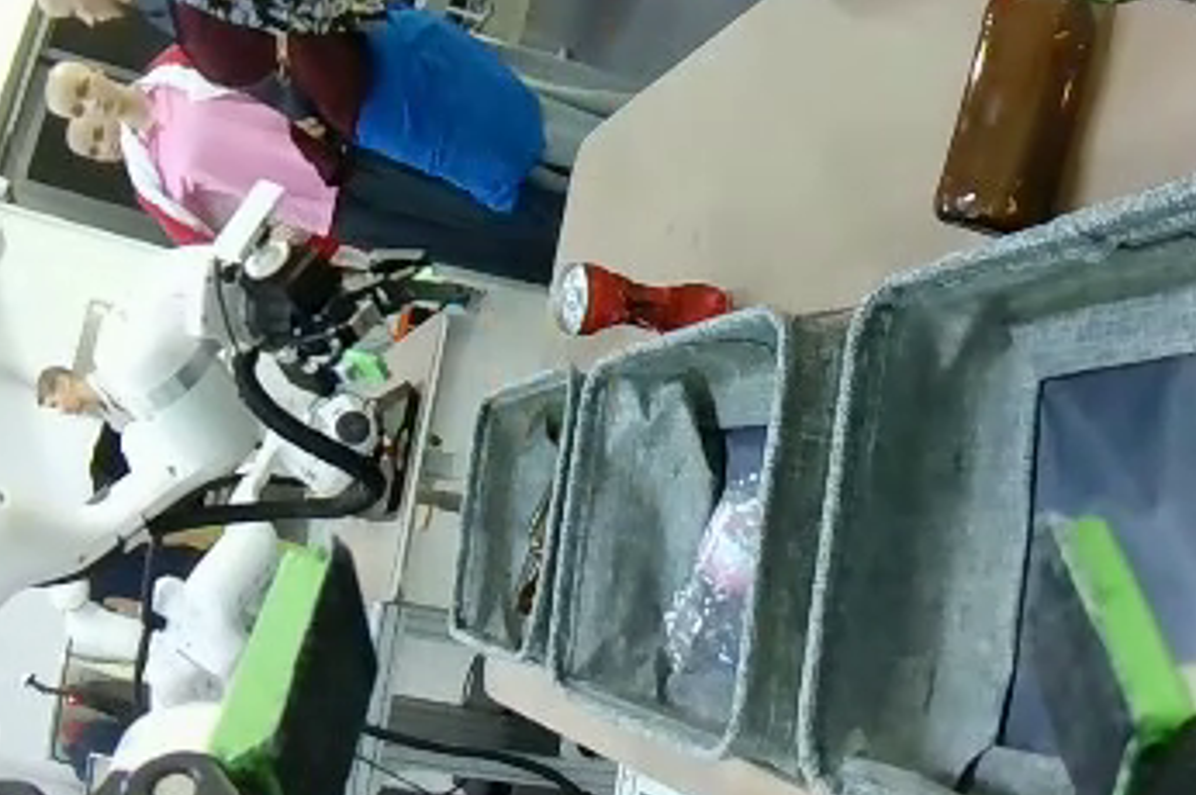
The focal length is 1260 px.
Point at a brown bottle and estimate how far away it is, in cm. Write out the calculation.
Location: (1028, 81)
Endpoints: (965, 82), (1082, 113)
Apparent size = √((1082 − 965)² + (113 − 82)²) = 121 px
Actual size ≈ 5.8 cm
Depth = focal length × actual size ÷ apparent size = 1260 × 5.8 ÷ 121 = 60.4 cm
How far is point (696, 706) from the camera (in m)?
0.736
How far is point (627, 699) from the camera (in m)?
0.728
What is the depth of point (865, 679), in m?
0.514
